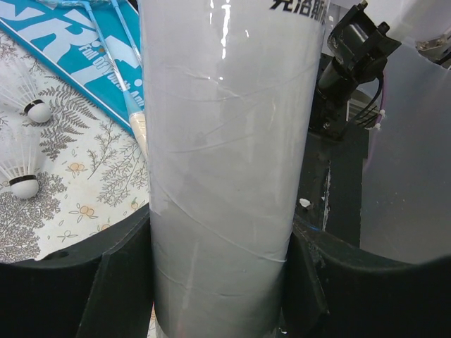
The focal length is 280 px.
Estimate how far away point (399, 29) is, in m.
0.35
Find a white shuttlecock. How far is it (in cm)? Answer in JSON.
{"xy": [19, 149], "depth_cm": 34.3}
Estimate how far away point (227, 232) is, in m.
0.08
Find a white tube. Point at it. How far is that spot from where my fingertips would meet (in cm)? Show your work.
Where the fingertips would meet: at (217, 205), depth: about 14.9 cm
White tube: at (230, 65), depth: about 6.9 cm
Forward = object depth - fingertip depth = 6.9 - 14.9 = -8.0 cm
Right of the fingertips: about 0.4 cm
Down from the fingertips: about -4.5 cm
Straight-line distance = sqrt(forward^2 + right^2 + down^2) = sqrt((-8.0)^2 + 0.4^2 + (-4.5)^2) = 9.2 cm
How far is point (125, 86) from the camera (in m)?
0.39
